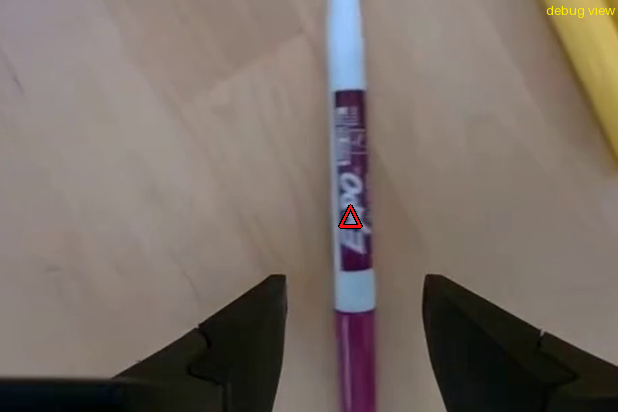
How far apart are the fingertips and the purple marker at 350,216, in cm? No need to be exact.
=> 2 cm
